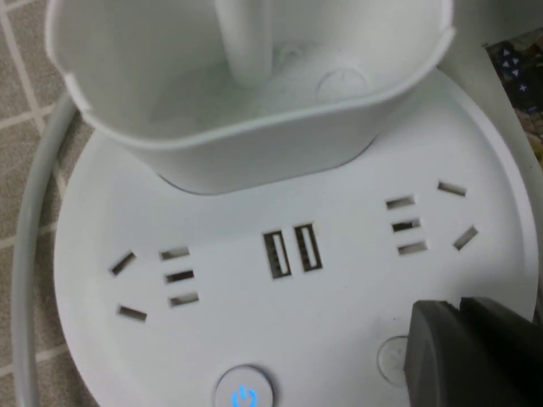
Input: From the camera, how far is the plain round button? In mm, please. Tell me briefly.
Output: I'd estimate 128 mm.
